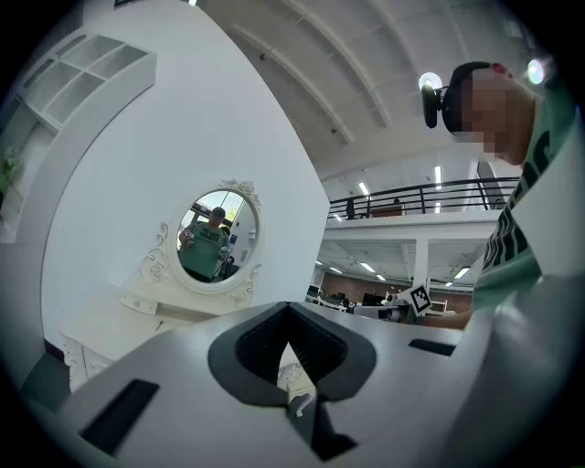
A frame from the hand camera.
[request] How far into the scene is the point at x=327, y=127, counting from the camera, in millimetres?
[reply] 4023 mm
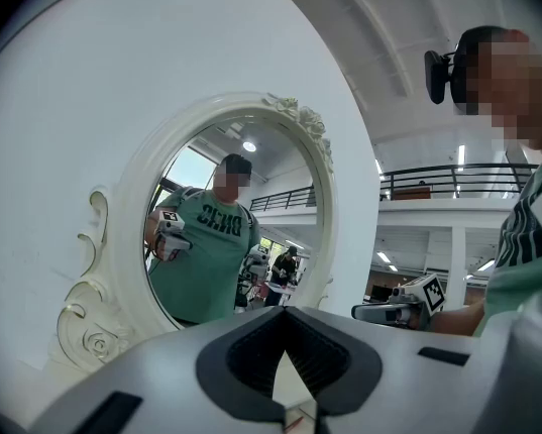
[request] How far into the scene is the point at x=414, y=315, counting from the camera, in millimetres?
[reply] 161 mm
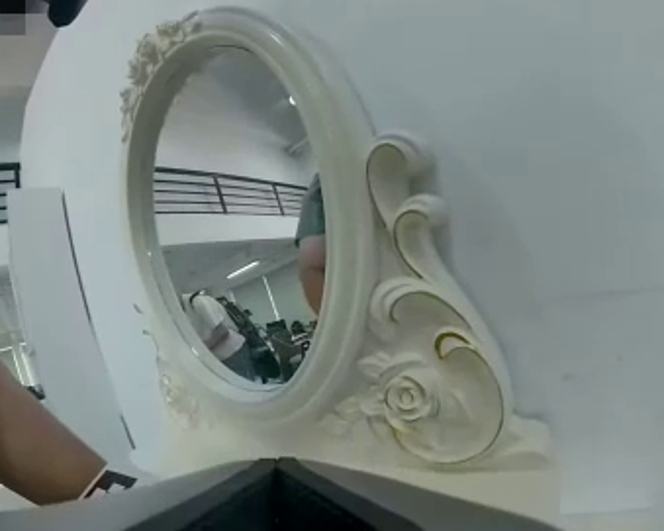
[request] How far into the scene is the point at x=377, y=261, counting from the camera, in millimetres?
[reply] 277 mm
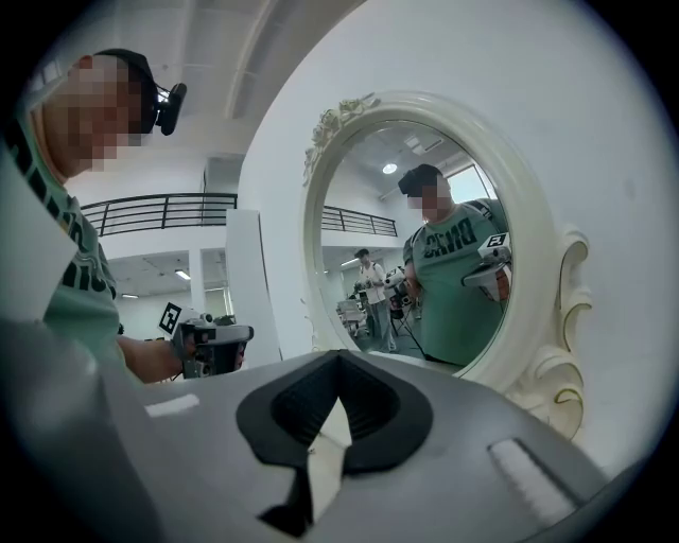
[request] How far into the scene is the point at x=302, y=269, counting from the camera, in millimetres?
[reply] 485 mm
